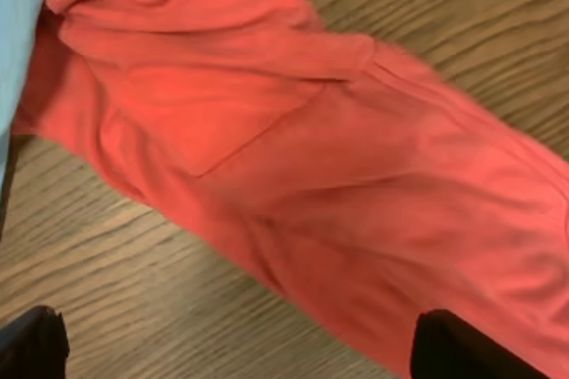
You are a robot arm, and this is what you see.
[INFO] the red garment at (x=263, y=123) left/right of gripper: right
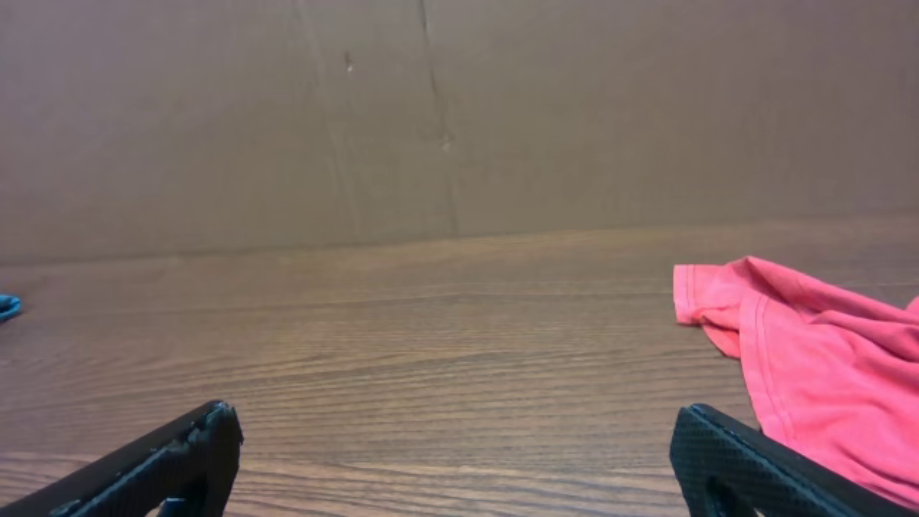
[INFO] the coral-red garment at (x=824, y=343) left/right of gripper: right
